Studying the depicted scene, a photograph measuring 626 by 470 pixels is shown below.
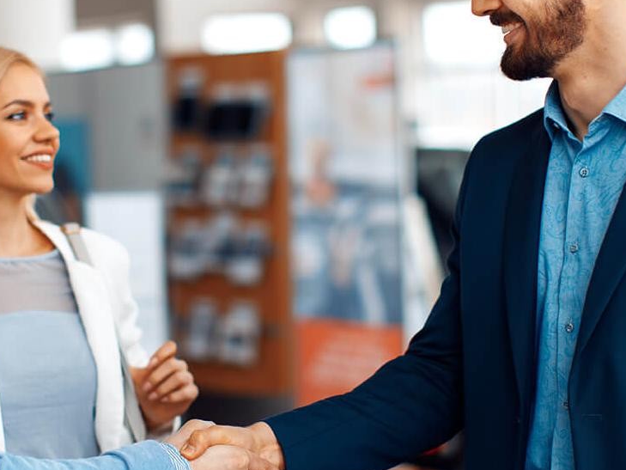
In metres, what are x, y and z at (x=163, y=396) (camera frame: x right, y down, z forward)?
(-0.30, 0.32, 2.56)

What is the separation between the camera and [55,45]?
7.66m

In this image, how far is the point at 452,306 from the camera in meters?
2.24

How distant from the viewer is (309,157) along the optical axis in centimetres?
683

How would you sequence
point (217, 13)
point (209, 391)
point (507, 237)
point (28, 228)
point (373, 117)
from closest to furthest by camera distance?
1. point (507, 237)
2. point (28, 228)
3. point (373, 117)
4. point (209, 391)
5. point (217, 13)

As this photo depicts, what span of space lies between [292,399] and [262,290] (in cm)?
64

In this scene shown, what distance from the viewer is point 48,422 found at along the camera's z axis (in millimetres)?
2449

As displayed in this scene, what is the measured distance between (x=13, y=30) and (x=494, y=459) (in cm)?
602

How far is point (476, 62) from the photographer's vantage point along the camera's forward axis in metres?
13.3

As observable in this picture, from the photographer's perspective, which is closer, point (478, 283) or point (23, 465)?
point (23, 465)

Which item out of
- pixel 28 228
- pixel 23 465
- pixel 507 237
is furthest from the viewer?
pixel 28 228

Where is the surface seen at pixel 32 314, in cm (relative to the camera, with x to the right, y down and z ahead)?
(-56, 16, 252)

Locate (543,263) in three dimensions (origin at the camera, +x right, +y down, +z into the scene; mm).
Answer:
(344, 42, 1957)

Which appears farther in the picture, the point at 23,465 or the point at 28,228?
the point at 28,228

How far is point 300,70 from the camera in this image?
6859 mm

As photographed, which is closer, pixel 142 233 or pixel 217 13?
pixel 142 233

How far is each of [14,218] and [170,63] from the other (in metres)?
4.99

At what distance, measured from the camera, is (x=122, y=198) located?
716 cm

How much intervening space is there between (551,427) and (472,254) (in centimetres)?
29

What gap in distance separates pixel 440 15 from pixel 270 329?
733 cm

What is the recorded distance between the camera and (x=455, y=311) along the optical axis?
224 centimetres

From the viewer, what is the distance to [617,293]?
1785 millimetres

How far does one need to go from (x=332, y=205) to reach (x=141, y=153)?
148 cm
